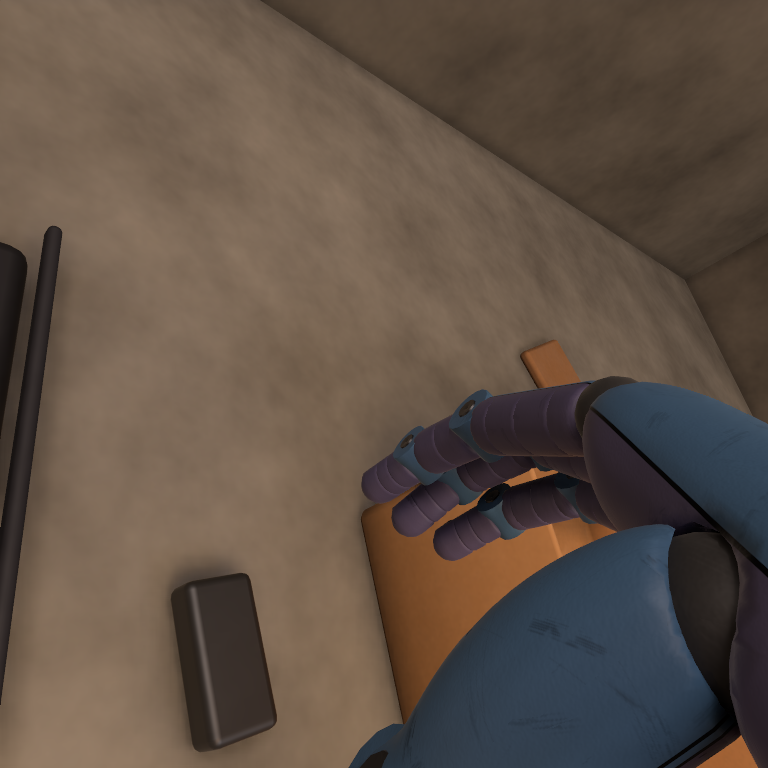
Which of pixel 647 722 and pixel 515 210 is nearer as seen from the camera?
pixel 647 722

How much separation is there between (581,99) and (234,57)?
839 mm

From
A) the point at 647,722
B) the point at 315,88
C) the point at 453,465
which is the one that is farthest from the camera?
the point at 315,88

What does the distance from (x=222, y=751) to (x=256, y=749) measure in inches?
1.18

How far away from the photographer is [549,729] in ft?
0.26

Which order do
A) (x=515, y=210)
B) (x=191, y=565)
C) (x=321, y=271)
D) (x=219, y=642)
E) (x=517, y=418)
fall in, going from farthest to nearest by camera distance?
(x=515, y=210), (x=321, y=271), (x=191, y=565), (x=219, y=642), (x=517, y=418)

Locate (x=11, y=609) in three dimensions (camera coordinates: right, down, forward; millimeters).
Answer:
(-226, 137, 383)

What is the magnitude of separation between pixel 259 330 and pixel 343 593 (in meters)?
0.30

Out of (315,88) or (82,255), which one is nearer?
(82,255)

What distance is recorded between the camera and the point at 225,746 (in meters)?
0.45

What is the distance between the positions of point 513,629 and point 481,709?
0.01 meters

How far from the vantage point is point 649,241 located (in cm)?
202.9

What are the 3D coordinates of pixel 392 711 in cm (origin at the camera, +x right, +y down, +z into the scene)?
(0.8, 31.1, 60.0)

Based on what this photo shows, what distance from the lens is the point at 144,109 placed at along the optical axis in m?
0.74

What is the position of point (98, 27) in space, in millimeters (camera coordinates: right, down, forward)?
(-339, -423, 750)

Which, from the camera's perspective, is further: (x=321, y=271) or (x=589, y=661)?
(x=321, y=271)

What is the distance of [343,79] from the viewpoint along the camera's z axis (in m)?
1.14

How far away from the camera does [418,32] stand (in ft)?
3.85

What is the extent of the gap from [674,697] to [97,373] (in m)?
0.55

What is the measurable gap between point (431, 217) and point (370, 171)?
0.14 meters

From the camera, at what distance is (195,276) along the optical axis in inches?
26.67

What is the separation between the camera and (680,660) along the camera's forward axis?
7.4cm

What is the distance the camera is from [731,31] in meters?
1.33
